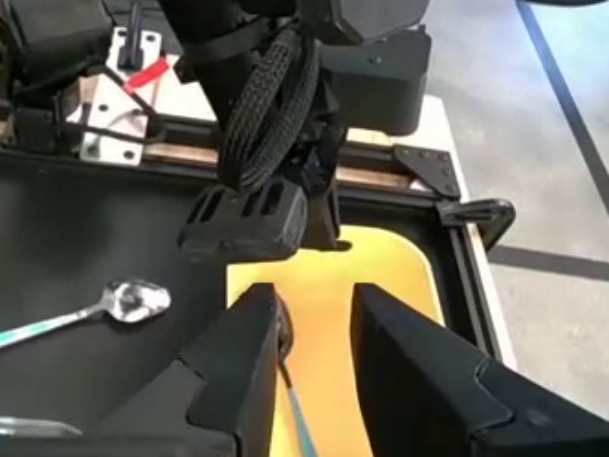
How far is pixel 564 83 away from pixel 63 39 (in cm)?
235.3

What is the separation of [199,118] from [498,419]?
0.545 metres

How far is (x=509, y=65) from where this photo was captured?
238.6 cm

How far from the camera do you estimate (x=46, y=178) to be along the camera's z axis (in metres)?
0.489

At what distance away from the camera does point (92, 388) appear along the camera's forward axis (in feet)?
1.303

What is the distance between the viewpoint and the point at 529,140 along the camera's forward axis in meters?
2.107

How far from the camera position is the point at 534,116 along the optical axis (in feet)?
7.234

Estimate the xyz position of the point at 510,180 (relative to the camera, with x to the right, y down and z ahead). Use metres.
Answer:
(0.653, -0.154, 1.939)

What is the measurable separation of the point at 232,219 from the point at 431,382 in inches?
7.69

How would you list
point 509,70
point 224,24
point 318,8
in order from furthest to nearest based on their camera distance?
1. point 509,70
2. point 224,24
3. point 318,8

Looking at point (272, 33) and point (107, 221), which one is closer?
point (272, 33)

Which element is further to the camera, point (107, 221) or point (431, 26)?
point (431, 26)

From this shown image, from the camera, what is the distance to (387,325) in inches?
3.44

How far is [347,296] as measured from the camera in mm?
477

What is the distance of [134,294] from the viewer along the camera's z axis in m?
0.440

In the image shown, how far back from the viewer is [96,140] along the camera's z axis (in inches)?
19.69

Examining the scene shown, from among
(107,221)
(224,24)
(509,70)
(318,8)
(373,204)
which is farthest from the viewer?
(509,70)

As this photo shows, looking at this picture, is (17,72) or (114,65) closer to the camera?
(17,72)

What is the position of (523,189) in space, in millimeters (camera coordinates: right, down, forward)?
(690, -124, 1930)

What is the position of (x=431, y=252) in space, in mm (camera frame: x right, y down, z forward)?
(112, 21, 541)

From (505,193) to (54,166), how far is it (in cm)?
163.3

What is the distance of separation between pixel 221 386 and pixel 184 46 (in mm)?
230

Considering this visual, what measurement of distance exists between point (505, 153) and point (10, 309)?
1.857 m
